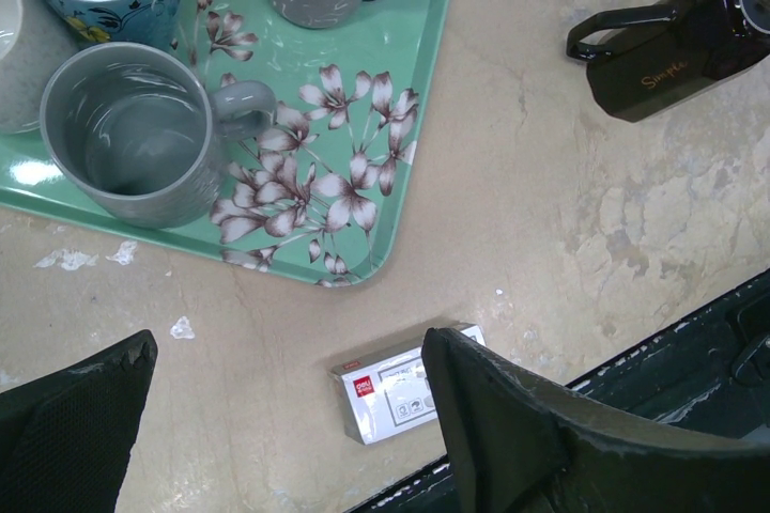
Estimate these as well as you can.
Q: If you stood in front of the camera looking at it, would the mug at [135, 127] be on your left?
A: no
Q: In normalised coordinates running from -1 at the left edge to +1 at the right edge, is the mug's horizontal coordinate negative or positive?
A: negative
